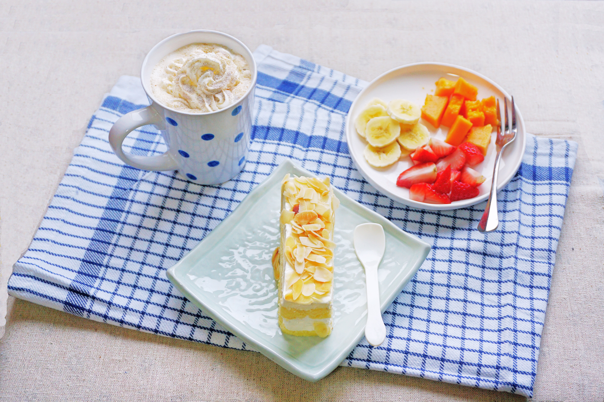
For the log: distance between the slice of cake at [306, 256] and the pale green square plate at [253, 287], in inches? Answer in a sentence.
As the crow flies, the slice of cake at [306, 256] to the pale green square plate at [253, 287] is 2.6 in.
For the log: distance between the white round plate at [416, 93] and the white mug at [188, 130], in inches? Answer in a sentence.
As the crow flies, the white round plate at [416, 93] to the white mug at [188, 130] is 9.9 in.
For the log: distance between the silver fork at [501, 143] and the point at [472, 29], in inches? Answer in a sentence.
As the crow flies, the silver fork at [501, 143] to the point at [472, 29] is 7.5 in.
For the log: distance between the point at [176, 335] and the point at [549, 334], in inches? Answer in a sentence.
As the crow flies, the point at [176, 335] to the point at [549, 334] is 12.2 in.
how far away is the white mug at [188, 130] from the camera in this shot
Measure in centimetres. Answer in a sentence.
The distance between the lens and the white mug at [188, 130] is 51.4 cm.
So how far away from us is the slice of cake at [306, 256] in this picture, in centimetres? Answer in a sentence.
Relative to the camera, the slice of cake at [306, 256] sits at a depth of 48.0 cm.
